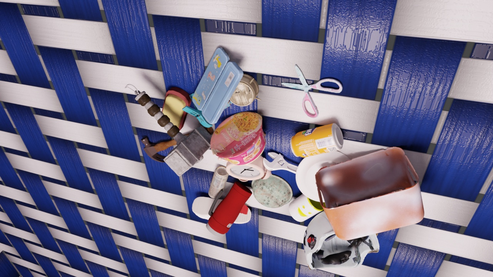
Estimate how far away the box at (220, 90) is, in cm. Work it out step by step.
Edges: (234, 61), (205, 119)
True size across the view: about 19.1 cm
Size in pixels = sqrt((234 - 205)^2 + (119 - 61)^2) = 65 px
Focal length: about 350 px
Distance = focal length * true size / size in pixels = 350 * 19.1 / 65 = 102.8 cm
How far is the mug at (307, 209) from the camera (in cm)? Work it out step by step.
Edges: (292, 217), (319, 202)
True size across the view: about 10.6 cm
Size in pixels = sqrt((319 - 292)^2 + (217 - 202)^2) = 31 px
Distance = focal length * true size / size in pixels = 350 * 10.6 / 31 = 119.7 cm
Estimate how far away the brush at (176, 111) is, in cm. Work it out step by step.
Edges: (181, 89), (170, 121)
True size across the view: about 11.7 cm
Size in pixels = sqrt((181 - 170)^2 + (121 - 89)^2) = 34 px
Distance = focal length * true size / size in pixels = 350 * 11.7 / 34 = 120.4 cm
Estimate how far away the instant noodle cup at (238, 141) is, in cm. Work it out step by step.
Edges: (210, 141), (265, 141)
True size across the view: about 17.1 cm
Size in pixels = 265 - 210 = 55 px
Distance = focal length * true size / size in pixels = 350 * 17.1 / 55 = 108.8 cm
